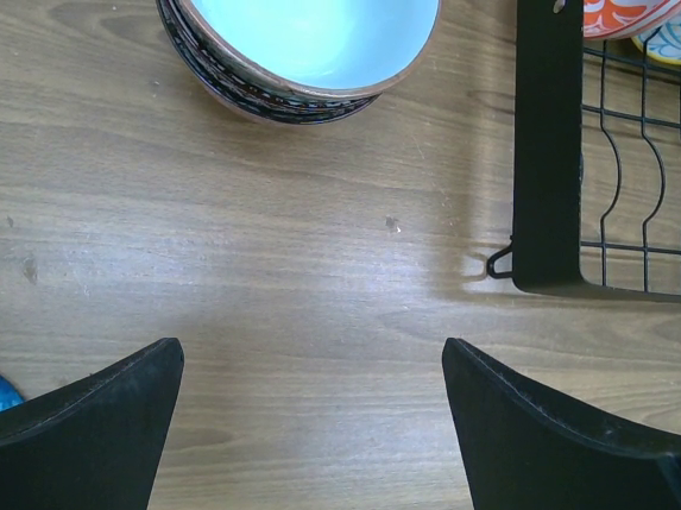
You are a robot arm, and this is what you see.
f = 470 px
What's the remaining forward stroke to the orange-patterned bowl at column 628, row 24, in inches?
7.9 in
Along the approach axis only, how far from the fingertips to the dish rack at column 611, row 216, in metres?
0.170 m
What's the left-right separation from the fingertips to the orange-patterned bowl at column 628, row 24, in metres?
right: 0.174 m
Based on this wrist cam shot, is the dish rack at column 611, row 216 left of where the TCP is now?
no
